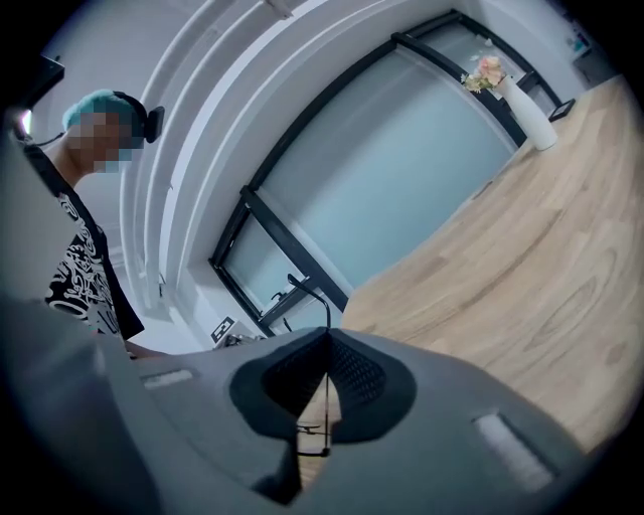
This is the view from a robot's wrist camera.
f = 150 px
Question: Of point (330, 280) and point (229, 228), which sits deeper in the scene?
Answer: point (229, 228)

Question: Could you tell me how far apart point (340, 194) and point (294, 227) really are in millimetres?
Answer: 419 mm

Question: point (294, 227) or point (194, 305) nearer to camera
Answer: point (294, 227)

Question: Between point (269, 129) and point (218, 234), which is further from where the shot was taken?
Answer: point (218, 234)

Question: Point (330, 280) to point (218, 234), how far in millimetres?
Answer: 1171 mm

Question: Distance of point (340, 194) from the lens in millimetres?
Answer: 968 mm

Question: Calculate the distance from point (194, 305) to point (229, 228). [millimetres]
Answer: 1006 mm

